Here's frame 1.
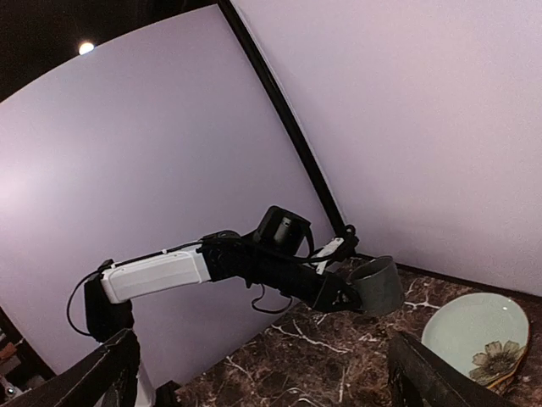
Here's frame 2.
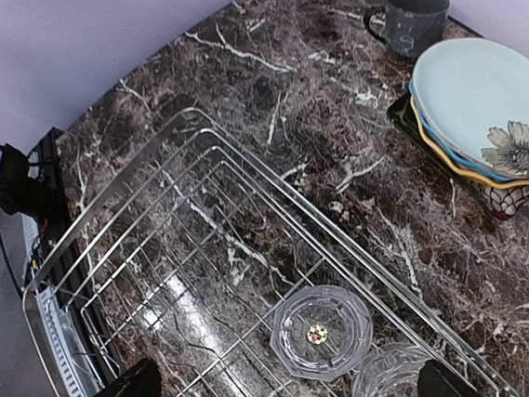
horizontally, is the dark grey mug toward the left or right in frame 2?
right
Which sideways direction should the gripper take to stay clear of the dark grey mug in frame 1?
left
